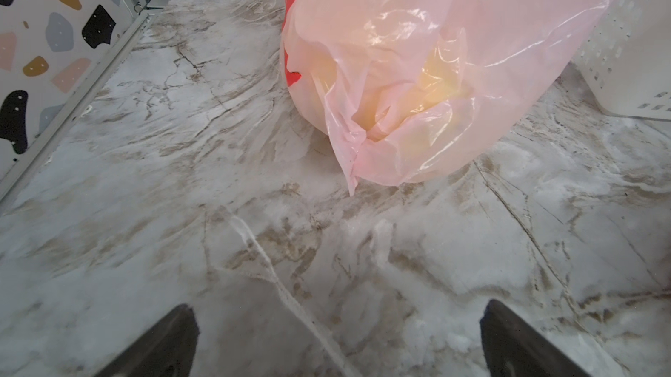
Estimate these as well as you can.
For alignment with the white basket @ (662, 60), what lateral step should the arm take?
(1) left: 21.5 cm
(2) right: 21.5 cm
2
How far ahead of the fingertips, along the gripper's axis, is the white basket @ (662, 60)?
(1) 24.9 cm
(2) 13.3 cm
2
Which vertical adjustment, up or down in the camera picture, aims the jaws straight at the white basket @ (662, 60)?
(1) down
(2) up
2
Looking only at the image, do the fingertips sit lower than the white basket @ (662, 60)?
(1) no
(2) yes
2
